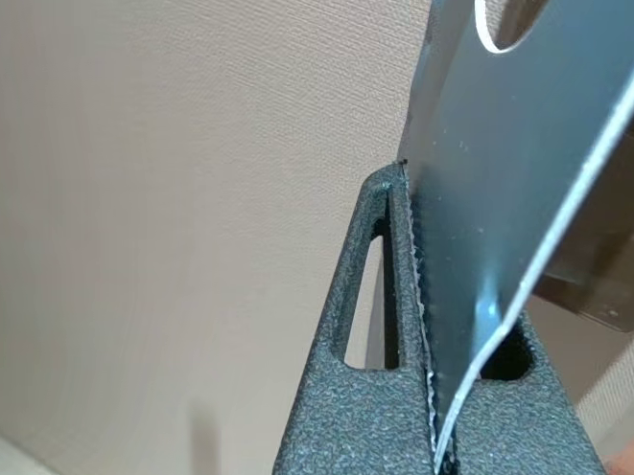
When you look at this picture and think about how far things are from the camera, which would you say is nearer, the spot at pixel column 96, row 232 or the spot at pixel column 313, row 24? Format: JSON
Answer:
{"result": "spot at pixel column 313, row 24"}
Next: the spot at pixel column 35, row 395 or the spot at pixel column 28, row 437, which is closer to the camera? Format: JSON
Answer:
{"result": "spot at pixel column 35, row 395"}
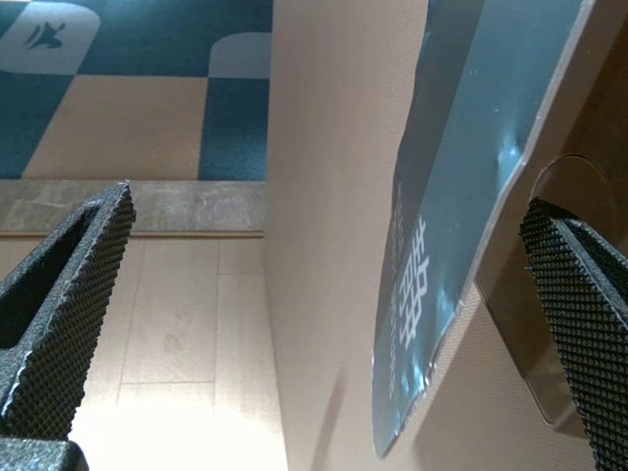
When you look at this picture and think about how far things are from the camera, which would you say is nearer, the spot at pixel column 74, row 29 or the spot at pixel column 443, row 420? Format: JSON
Answer:
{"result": "spot at pixel column 443, row 420"}
Next: the spot at pixel column 482, row 183 or the spot at pixel column 189, row 344, which is closer to the camera? Format: JSON
Answer:
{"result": "spot at pixel column 482, row 183"}
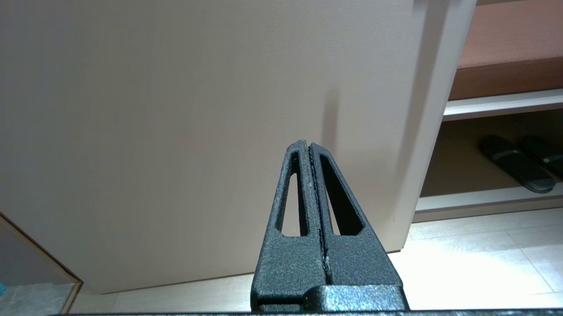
When you look at this picture and think about how far things are from the camera, which would you say is nearer, the spot at pixel column 274, row 102 or the spot at pixel column 169, row 203? Format: JSON
Answer:
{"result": "spot at pixel column 274, row 102"}
Next: the spot at pixel column 36, row 210 or the spot at pixel column 16, row 263, which is closer to the camera? Format: JSON
Answer:
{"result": "spot at pixel column 36, row 210"}
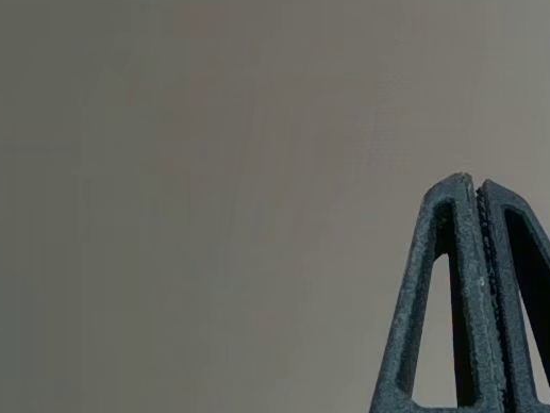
When you look at this picture and think about how far things are from the camera, which would you say is nearer, the spot at pixel column 30, row 370 or the spot at pixel column 440, row 68? Format: JSON
Answer:
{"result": "spot at pixel column 440, row 68"}
Next: the spot at pixel column 339, row 84 or the spot at pixel column 77, row 245, which is closer to the camera? Format: JSON
Answer:
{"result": "spot at pixel column 339, row 84"}
